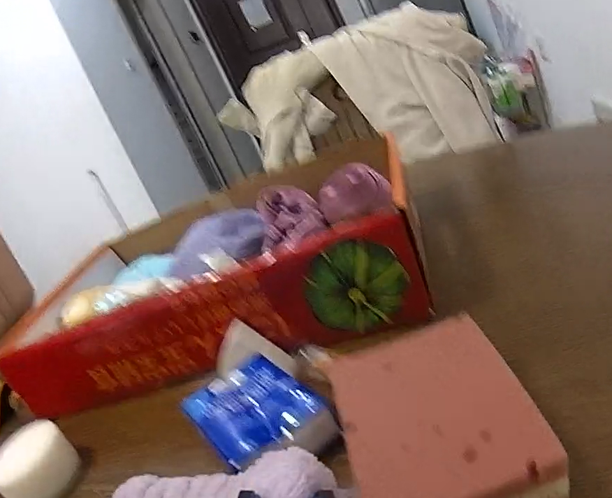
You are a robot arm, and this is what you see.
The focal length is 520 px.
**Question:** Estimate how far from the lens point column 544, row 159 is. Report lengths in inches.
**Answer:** Maybe 18.7 inches.

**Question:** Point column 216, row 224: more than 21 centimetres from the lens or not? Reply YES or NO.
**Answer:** YES

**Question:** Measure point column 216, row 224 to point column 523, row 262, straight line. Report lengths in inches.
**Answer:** Around 10.8 inches, point to point.

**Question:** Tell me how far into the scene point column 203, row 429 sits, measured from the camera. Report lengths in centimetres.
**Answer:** Depth: 23.6 centimetres.

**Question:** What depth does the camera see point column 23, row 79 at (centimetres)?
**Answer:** Approximately 258.0 centimetres.

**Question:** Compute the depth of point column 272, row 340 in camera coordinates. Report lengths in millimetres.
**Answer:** About 306 millimetres.

